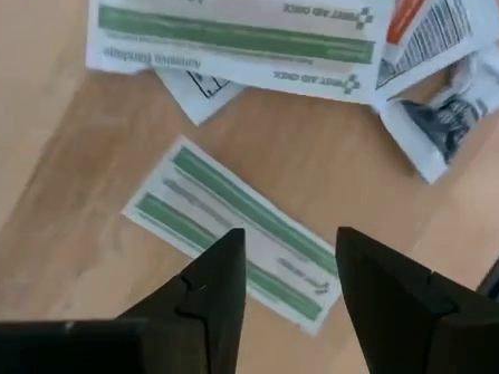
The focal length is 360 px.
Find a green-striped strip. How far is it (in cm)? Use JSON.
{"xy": [228, 35], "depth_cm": 10.7}
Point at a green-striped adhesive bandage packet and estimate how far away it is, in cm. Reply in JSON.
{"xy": [272, 32], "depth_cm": 10.8}
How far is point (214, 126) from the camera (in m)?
0.117
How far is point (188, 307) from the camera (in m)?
0.061
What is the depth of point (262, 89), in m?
0.117
